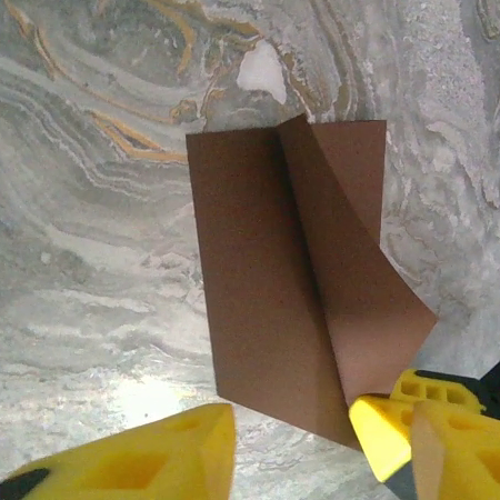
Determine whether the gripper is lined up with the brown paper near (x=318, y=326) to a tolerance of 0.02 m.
No
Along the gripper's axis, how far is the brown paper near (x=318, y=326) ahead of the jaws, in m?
0.097
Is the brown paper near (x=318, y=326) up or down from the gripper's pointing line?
down
